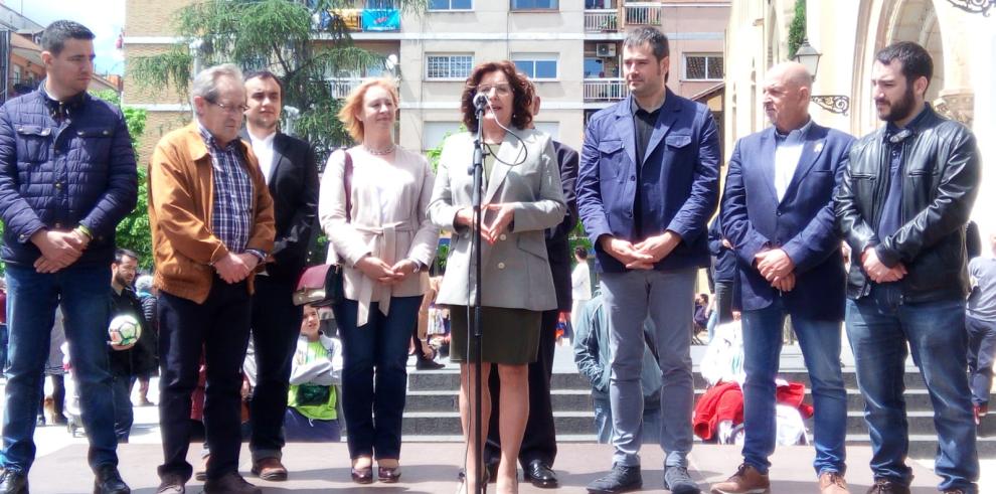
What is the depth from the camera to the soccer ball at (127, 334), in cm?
939.8
